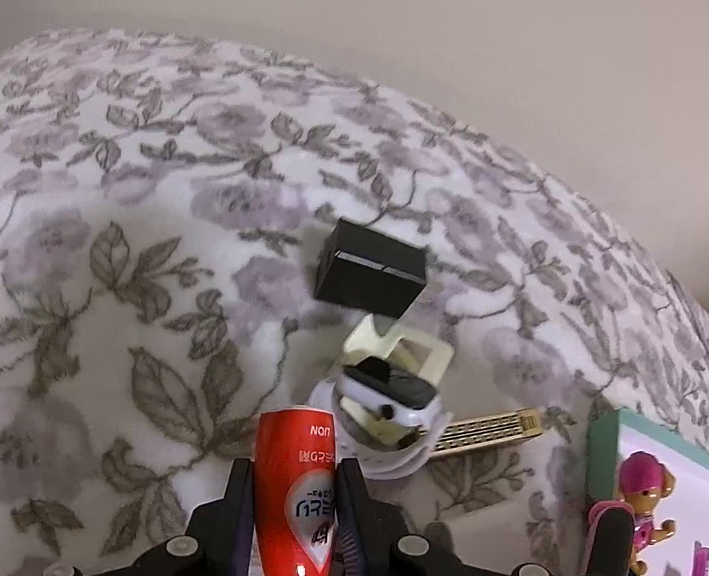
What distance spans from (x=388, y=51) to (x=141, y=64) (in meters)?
0.279

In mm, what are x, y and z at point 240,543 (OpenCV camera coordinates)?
(-24, 56, 74)

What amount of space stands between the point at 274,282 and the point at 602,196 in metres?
0.434

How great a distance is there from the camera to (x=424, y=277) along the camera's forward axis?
208 millimetres

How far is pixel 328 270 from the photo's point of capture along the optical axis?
0.203 m

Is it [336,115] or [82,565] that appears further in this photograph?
[336,115]

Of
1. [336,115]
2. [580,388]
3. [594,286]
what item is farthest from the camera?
[336,115]

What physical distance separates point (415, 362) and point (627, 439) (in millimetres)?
184

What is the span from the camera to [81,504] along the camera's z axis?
0.123m

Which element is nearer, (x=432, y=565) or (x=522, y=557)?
(x=432, y=565)

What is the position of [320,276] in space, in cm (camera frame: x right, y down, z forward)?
(-1.8, -0.6, 21.6)

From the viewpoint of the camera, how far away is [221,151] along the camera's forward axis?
0.285 meters

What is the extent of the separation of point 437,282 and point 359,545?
199mm

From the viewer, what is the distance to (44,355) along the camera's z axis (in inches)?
6.14

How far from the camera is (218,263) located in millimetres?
220

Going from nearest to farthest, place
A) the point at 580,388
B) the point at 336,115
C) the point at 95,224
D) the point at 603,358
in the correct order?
the point at 95,224
the point at 580,388
the point at 603,358
the point at 336,115

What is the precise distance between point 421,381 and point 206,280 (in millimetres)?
126

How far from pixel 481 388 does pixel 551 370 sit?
0.066m

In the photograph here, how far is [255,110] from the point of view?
335mm

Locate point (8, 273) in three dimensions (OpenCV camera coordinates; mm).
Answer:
(-201, -20, 175)

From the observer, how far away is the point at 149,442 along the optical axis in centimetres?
15.0

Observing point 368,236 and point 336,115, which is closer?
point 368,236

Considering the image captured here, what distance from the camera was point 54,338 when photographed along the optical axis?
0.163 m
